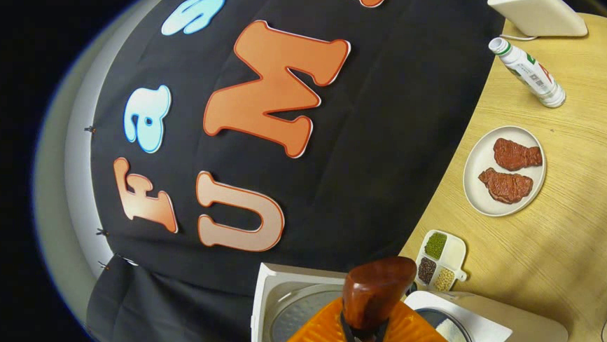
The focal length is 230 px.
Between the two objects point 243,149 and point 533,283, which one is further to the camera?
point 243,149

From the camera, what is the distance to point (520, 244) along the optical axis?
0.232 metres

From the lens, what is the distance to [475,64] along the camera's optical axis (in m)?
0.461

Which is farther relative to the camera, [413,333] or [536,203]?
[536,203]

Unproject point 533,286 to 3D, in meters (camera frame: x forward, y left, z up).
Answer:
(0.164, -0.358, -0.207)

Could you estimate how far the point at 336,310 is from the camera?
0.099 metres

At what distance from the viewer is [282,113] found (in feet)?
1.838

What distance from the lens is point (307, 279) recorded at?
0.796 feet

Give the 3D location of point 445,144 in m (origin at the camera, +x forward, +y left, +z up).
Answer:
(0.566, -0.414, 0.101)

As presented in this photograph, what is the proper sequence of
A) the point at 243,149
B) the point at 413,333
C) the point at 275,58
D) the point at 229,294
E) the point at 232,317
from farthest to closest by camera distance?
the point at 229,294 → the point at 232,317 → the point at 243,149 → the point at 275,58 → the point at 413,333

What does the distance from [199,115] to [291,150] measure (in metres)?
0.297

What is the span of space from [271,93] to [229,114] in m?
0.127

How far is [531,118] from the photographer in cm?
26.5

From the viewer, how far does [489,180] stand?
34.6 centimetres

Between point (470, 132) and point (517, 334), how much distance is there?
0.561 m

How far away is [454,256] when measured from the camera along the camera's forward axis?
38.7 cm

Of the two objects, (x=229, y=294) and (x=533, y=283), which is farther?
(x=229, y=294)

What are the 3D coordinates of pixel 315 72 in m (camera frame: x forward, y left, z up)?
(0.520, -0.014, 0.283)

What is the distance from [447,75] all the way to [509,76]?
18.8cm

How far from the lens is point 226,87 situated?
536 millimetres

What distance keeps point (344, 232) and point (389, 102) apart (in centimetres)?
47.8

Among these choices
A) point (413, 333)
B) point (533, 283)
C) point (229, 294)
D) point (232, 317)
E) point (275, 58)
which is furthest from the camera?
point (229, 294)

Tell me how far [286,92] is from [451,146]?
1.668ft
